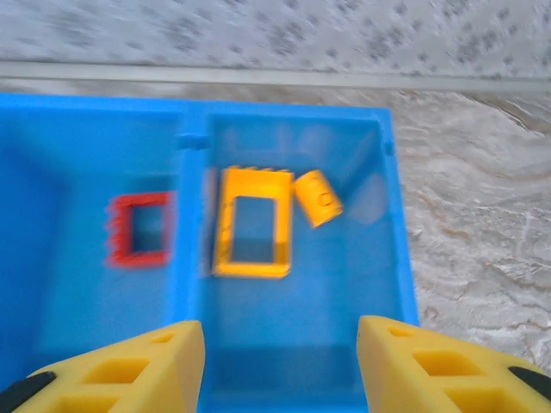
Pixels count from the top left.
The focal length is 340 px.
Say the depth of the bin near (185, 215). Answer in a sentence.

The camera is 225 mm from the bin near (185, 215).

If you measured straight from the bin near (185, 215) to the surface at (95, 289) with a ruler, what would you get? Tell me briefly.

approx 151 mm

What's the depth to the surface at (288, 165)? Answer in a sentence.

I'd estimate 325 mm.

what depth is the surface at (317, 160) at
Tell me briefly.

Roughly 316 mm from the viewpoint.

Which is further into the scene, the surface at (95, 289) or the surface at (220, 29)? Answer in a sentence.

It's the surface at (220, 29).

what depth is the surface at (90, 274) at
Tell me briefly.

Roughly 310 mm.

